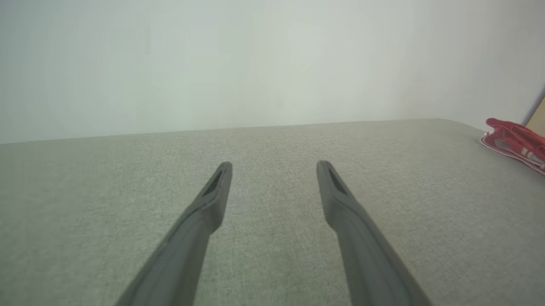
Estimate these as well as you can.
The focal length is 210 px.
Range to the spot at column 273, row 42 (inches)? 18.1
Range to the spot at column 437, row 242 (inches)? 6.2
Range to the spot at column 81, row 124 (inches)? 16.3
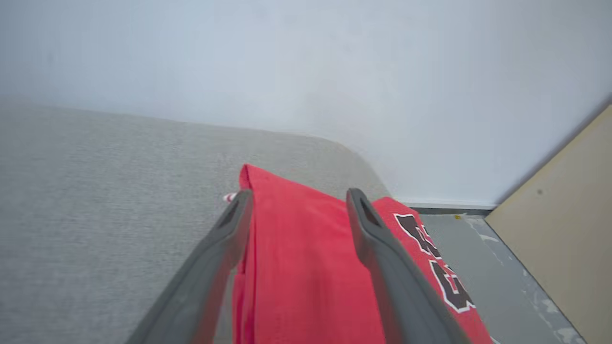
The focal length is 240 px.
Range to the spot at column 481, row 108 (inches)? 22.3
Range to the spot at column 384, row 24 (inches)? 15.7
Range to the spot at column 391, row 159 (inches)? 24.1
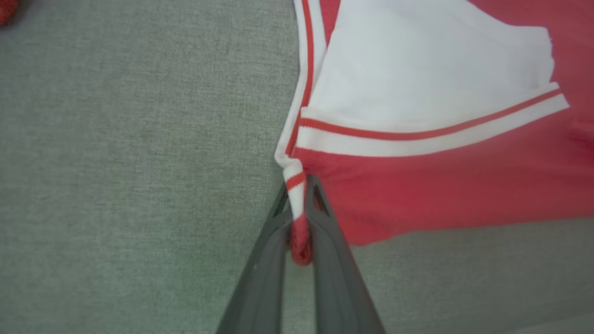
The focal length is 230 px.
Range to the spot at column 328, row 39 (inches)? 5.0
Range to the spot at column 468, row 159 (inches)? 4.7
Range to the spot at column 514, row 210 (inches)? 4.9
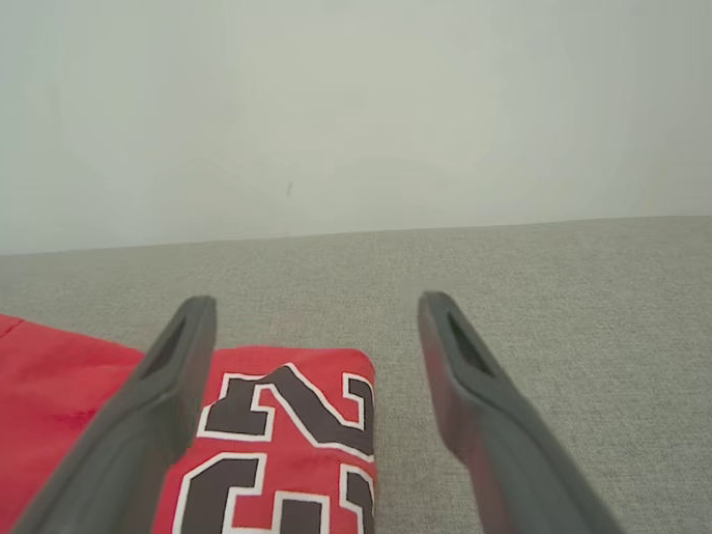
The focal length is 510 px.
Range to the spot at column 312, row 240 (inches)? 18.6
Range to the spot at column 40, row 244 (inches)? 27.0
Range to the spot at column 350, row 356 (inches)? 9.4
